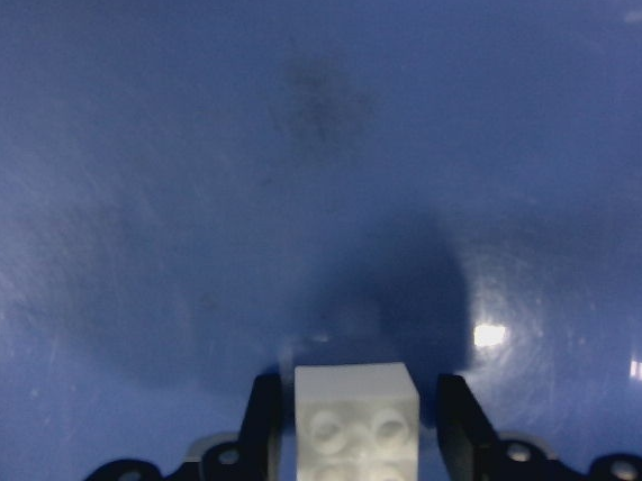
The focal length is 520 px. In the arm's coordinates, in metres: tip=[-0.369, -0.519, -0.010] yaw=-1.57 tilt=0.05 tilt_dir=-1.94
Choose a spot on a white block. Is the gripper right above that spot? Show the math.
White block: pixel (356, 388)
Spot straight below the gripper: (363, 400)
Error right in the image ≈ -0.004 m
Error up in the image ≈ 0.013 m
Image right, in the arm's axes = (cos(yaw), sin(yaw)) = (cos(-1.57), sin(-1.57)) = (0.001, -1.000)
Image up, in the arm's axes = (-sin(yaw), cos(yaw)) = (1.000, 0.001)
Move = error right × image right + error up × image up = -0.004 × (0.001, -1.000) + 0.013 × (1.000, 0.001) = (0.013, 0.004) m
Goal = tip + move = (-0.369, -0.519) + (0.013, 0.004) = (-0.356, -0.515) m
Length of the move = √(0.013² + 0.004²) = 0.014 m
Lined up (within 0.02 m)? 0.014 < 0.02, so yes
